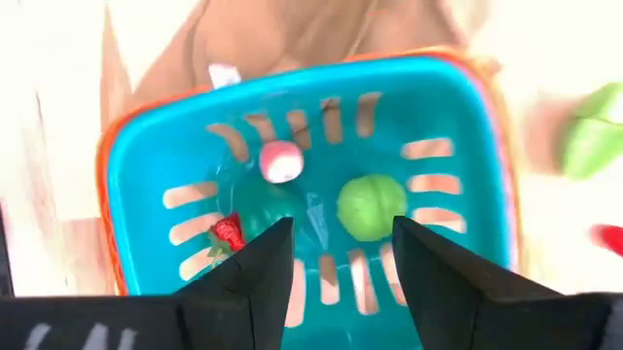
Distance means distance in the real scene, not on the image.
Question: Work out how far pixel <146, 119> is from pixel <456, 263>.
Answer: 160 millimetres.

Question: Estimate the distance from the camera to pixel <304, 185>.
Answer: 258 millimetres.

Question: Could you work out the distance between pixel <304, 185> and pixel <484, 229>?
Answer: 134 millimetres.

